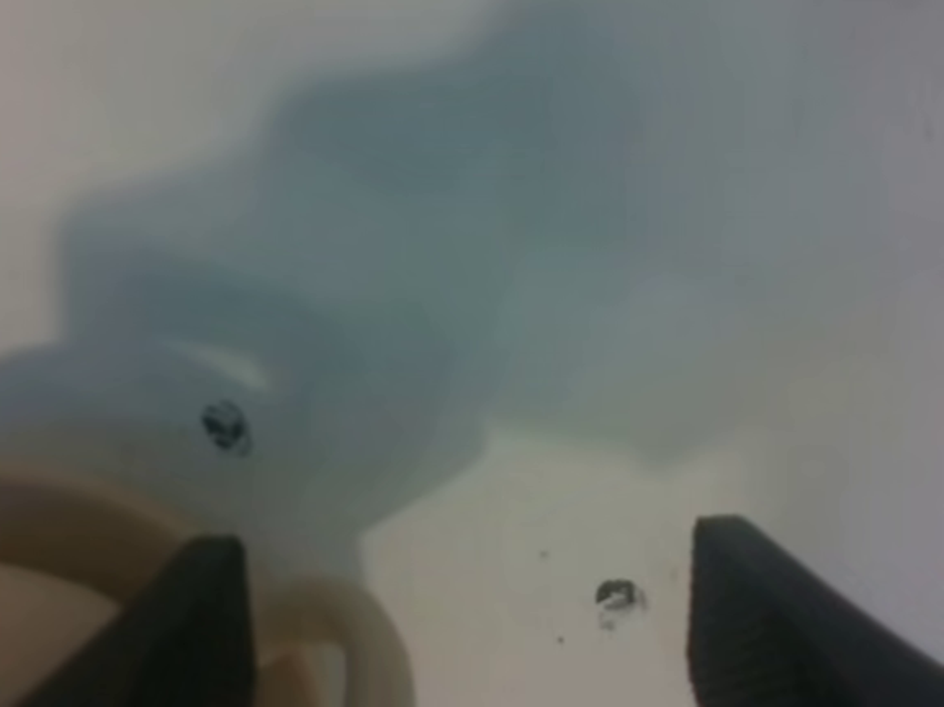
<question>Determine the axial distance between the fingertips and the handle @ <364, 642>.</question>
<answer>~1.2 in</answer>
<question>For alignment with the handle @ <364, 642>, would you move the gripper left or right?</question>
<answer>left</answer>
